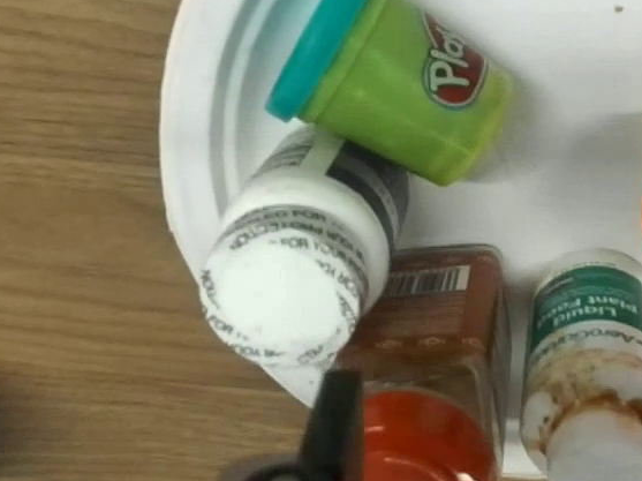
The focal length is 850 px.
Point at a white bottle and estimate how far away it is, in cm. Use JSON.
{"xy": [293, 280], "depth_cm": 20.0}
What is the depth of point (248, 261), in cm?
19.9
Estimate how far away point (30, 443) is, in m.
0.35
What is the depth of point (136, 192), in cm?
29.1
